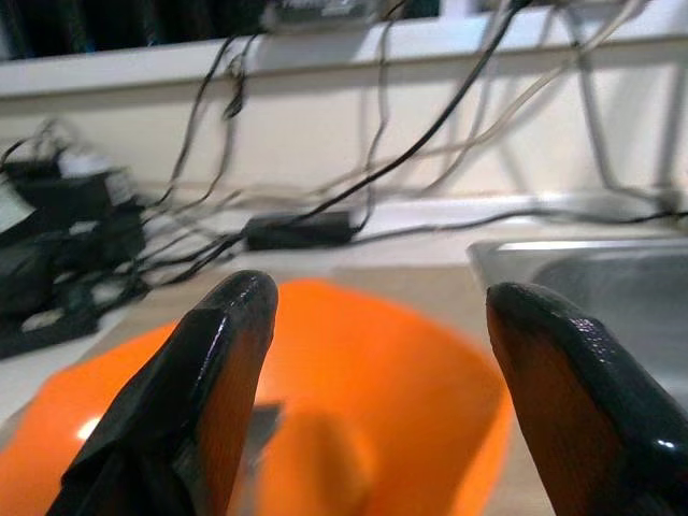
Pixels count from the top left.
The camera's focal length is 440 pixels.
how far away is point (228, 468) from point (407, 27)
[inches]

Approx. 19.0 in.

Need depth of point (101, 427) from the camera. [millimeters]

Approx. 61 mm.

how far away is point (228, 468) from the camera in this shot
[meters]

Approx. 0.072 m.

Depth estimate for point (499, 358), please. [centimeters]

Approx. 10.0 cm.

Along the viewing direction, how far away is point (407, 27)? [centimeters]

Approx. 45.8 cm.

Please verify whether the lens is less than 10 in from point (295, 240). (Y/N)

N.

